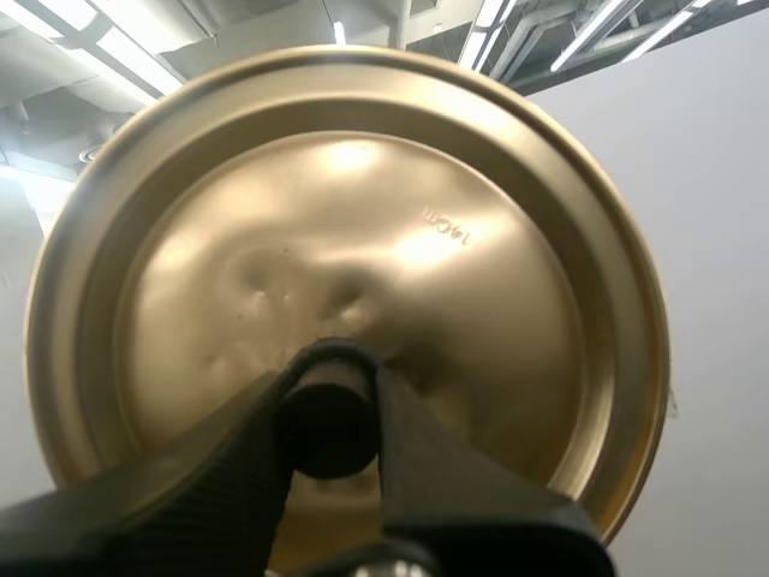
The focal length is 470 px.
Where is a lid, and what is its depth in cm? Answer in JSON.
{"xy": [377, 197], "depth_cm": 13.0}
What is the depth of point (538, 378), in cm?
13.6
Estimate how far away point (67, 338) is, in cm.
13.0
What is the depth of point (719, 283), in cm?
41.2
